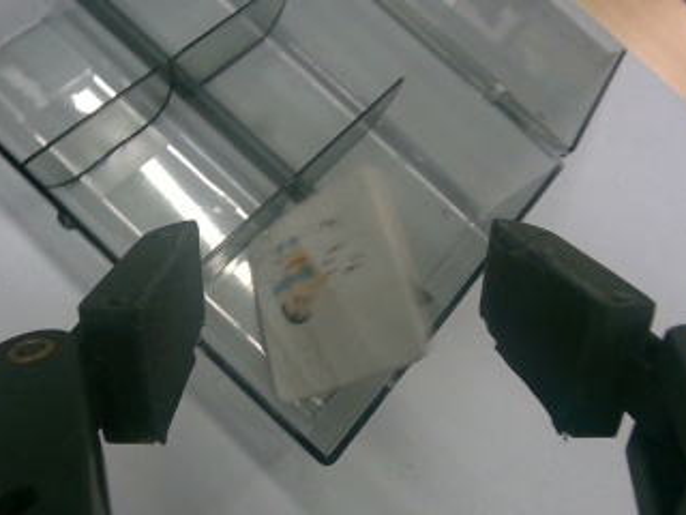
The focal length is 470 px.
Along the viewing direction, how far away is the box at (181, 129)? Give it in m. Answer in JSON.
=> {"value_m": 0.171}
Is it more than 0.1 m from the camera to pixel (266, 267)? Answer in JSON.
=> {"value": true}
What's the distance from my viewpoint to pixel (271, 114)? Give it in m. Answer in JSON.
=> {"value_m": 0.184}
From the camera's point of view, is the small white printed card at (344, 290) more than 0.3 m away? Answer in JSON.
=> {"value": false}
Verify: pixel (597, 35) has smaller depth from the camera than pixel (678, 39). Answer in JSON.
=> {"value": true}
